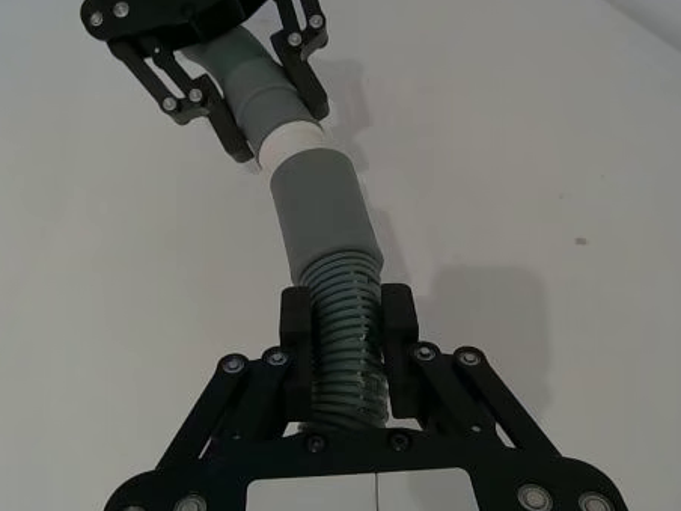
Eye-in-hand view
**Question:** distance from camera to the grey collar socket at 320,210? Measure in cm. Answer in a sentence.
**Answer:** Measured from the camera, the grey collar socket at 320,210 is 18.1 centimeters away.

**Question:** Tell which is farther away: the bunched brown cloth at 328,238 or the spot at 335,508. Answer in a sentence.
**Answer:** There isn't a bunched brown cloth in this view.

